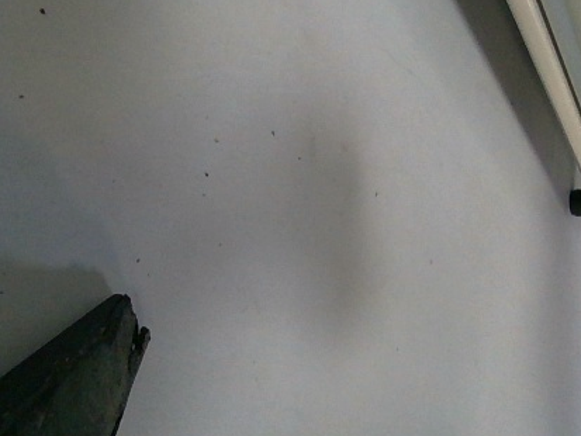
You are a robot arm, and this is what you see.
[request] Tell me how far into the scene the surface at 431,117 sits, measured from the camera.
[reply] Close to 19.9 cm.
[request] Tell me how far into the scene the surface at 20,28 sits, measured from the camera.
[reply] Close to 8.7 cm.
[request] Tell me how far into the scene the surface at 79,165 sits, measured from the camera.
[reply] Close to 9.5 cm.
